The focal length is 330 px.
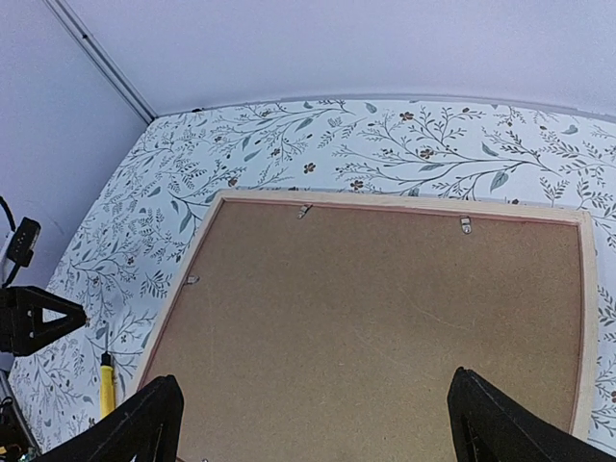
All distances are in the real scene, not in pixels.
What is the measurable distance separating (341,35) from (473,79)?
7.43 inches

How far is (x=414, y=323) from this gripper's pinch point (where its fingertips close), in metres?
0.181

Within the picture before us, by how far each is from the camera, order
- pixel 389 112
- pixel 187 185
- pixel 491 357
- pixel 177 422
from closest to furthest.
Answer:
1. pixel 177 422
2. pixel 491 357
3. pixel 389 112
4. pixel 187 185

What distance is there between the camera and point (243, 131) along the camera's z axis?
51.8 cm

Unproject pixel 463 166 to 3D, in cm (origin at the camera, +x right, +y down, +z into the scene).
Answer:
(16.8, -6.8, 32.9)

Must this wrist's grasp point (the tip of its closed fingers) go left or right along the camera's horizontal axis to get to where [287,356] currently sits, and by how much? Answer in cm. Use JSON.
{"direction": "left", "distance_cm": 2.1}

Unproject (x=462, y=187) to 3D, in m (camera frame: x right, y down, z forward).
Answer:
(0.160, -0.044, 0.317)

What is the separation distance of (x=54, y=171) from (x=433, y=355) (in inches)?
30.55

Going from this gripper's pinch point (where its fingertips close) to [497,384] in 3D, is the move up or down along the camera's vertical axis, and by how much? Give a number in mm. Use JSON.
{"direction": "down", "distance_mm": 64}

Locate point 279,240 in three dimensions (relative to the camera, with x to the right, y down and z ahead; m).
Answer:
(-0.032, 0.012, 0.351)

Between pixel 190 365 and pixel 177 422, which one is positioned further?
pixel 190 365

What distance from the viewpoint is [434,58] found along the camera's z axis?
1.217 ft

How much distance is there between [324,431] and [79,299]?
0.469 metres

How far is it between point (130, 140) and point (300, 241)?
641 mm

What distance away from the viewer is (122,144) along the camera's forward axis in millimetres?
713

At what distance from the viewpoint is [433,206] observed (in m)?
0.298

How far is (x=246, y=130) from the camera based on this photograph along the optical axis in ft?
1.686

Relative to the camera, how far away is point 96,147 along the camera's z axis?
0.652m

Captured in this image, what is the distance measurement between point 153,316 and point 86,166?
1.607ft

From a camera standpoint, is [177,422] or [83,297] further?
[83,297]

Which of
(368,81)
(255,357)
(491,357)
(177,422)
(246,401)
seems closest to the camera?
(177,422)

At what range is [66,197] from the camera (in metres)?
0.607

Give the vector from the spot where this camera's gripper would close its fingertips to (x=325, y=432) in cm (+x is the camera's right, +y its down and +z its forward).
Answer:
(1.2, 11.0, 13.5)

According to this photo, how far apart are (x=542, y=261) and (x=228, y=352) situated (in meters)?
0.302

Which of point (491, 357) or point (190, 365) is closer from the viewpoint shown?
point (491, 357)

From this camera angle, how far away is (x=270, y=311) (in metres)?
0.307

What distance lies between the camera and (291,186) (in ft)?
1.331
